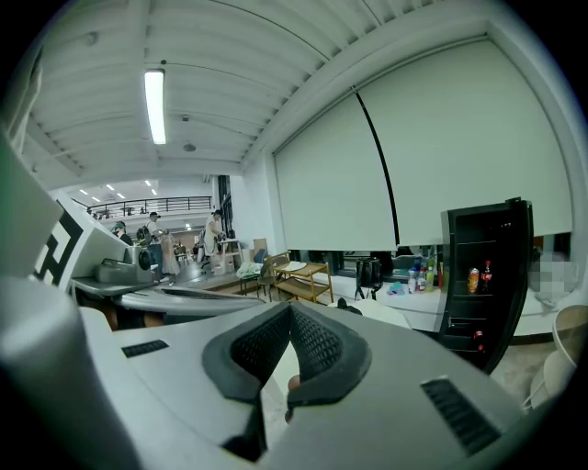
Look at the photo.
In this picture, how far from the camera is pixel column 304, row 161 (metres)? around 1.82 metres
How far from the camera would you say pixel column 268, row 241 is (metres)? around 2.44 metres
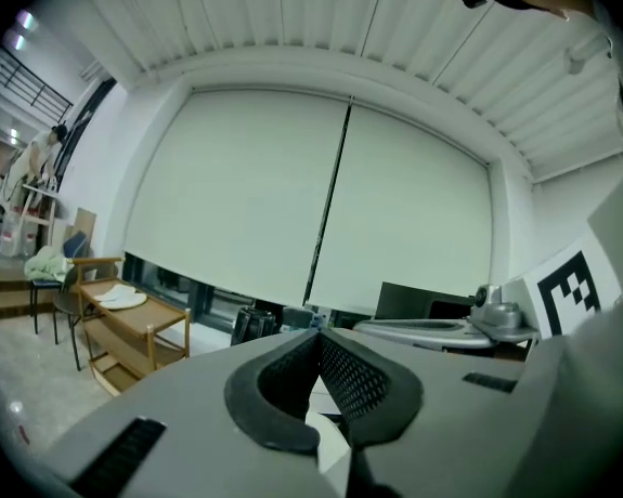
In this picture, how far from the camera is pixel column 406, row 115 (metres)? around 1.13 metres
How far from the camera would you say pixel column 278, row 232 is (metres)? around 1.05 metres
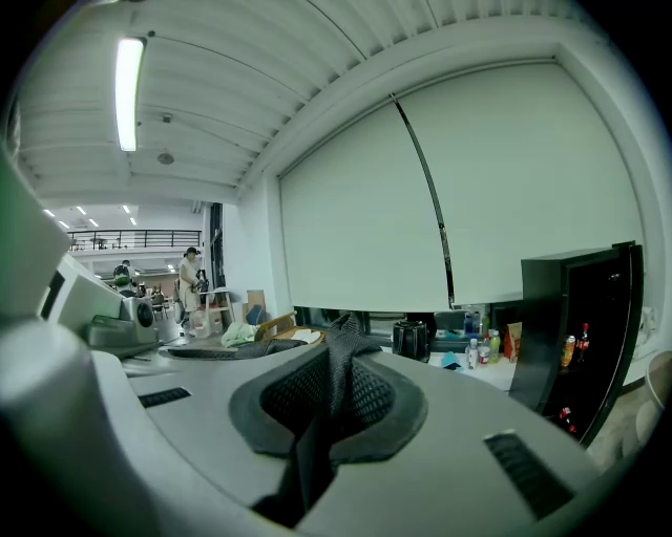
In this picture, how far from the camera is pixel column 227, row 186 (metres)? around 2.35 metres
How far from the camera would you say pixel column 379, row 148 is (metres)? around 1.11 metres
